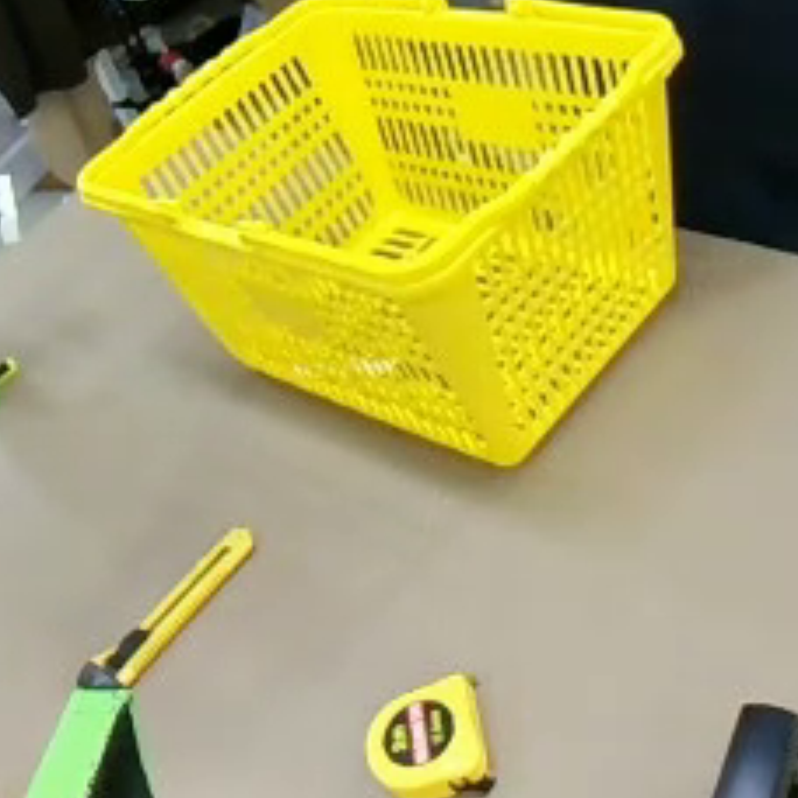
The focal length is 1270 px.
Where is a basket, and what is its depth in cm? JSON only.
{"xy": [400, 197], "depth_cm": 99.6}
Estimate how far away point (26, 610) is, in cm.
80.4
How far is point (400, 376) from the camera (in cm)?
74.2
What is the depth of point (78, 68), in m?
2.443
